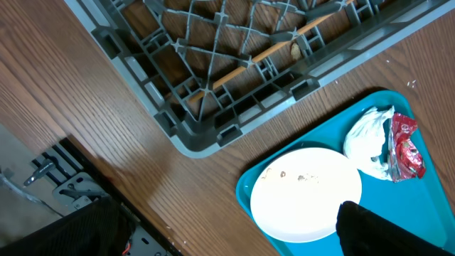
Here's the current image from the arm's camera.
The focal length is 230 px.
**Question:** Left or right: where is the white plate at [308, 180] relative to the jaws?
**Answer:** right

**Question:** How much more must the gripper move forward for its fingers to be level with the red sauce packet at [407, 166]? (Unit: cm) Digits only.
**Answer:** 24.2

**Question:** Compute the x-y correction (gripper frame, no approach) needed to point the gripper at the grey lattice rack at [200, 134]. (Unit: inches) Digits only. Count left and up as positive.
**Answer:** 1.4, -2.5

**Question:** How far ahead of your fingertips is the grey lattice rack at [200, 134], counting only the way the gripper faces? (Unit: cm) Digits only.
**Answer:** 19.0

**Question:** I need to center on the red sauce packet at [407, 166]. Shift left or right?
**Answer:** right

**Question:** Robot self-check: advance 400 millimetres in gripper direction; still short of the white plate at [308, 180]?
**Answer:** no

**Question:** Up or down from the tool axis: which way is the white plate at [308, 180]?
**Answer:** down

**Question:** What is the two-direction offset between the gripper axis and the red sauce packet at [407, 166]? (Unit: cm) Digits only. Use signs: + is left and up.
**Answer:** -29.5, -14.9

